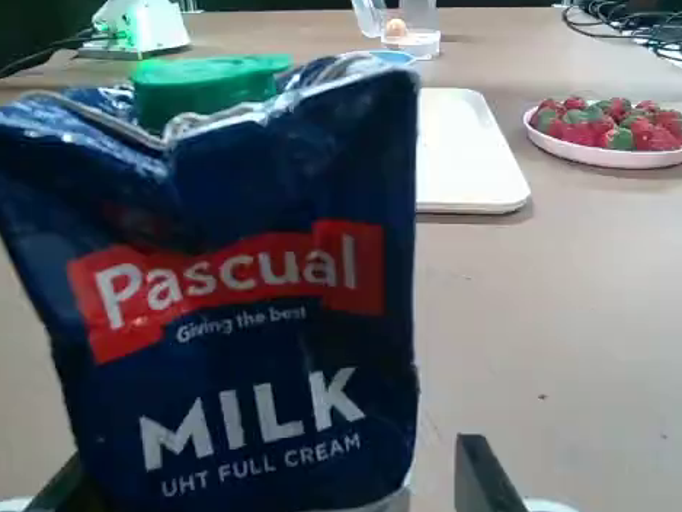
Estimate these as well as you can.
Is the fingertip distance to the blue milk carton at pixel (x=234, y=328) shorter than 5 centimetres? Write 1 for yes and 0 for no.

0

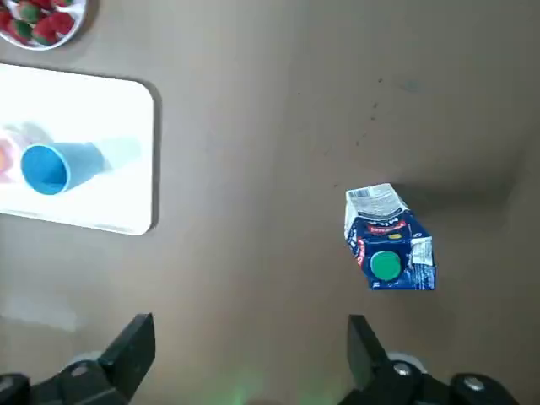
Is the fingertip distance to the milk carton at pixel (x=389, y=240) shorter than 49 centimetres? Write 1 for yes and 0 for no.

1

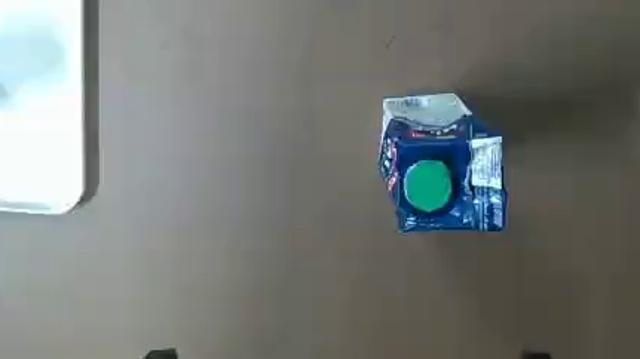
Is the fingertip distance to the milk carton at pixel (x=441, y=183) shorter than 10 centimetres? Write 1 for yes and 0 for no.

0

